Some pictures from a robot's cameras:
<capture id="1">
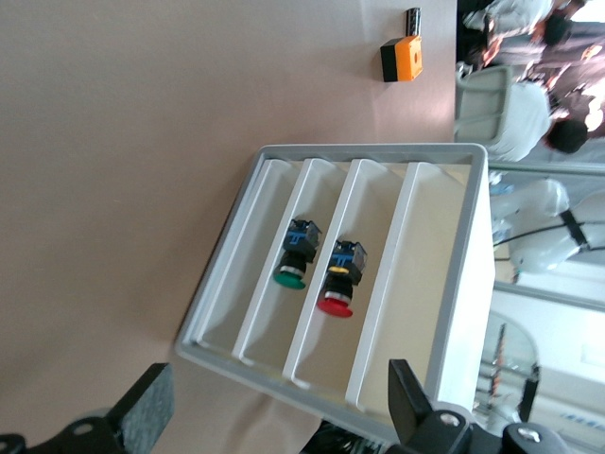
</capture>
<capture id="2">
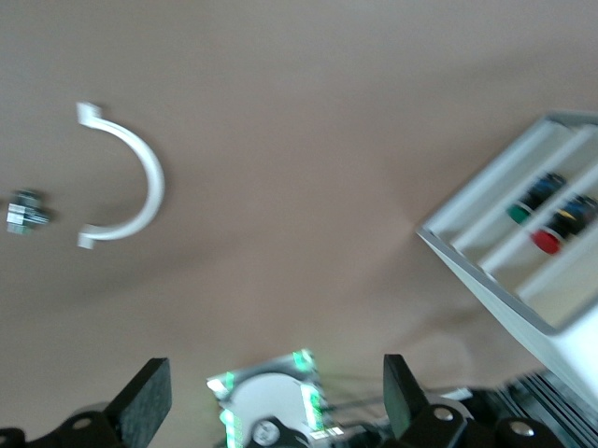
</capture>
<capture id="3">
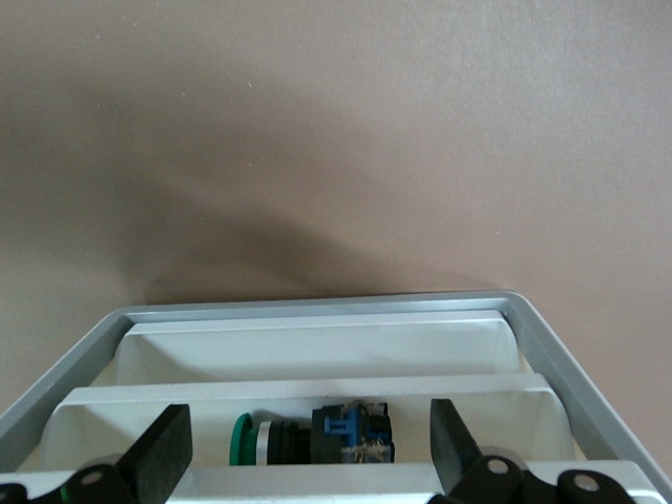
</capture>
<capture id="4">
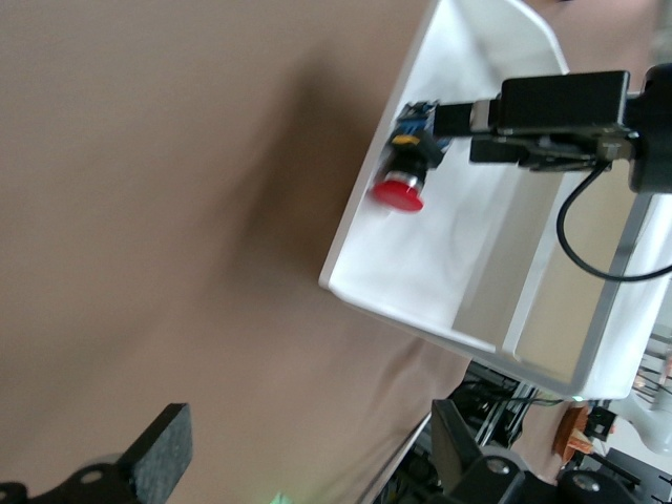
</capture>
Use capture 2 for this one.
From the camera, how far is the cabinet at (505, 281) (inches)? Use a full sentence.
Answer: The camera is separated from the cabinet at (505, 281) by 17.7 in.
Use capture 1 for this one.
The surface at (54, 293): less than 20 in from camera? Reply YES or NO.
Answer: YES
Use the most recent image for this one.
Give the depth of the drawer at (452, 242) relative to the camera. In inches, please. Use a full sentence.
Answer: From where the picture was taken, the drawer at (452, 242) is about 16.2 in away.
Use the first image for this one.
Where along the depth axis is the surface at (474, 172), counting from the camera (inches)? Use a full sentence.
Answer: The surface at (474, 172) appears at a camera distance of 13.8 in.
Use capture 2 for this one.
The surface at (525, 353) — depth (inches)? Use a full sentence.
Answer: Looking through the camera, the surface at (525, 353) is about 30.3 in away.
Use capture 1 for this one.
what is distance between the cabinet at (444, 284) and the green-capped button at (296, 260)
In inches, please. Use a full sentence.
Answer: The Euclidean distance from the cabinet at (444, 284) to the green-capped button at (296, 260) measures 6.4 in.
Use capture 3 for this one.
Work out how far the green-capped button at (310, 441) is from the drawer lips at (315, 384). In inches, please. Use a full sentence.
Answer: The segment joining the green-capped button at (310, 441) and the drawer lips at (315, 384) has a length of 1.2 in.
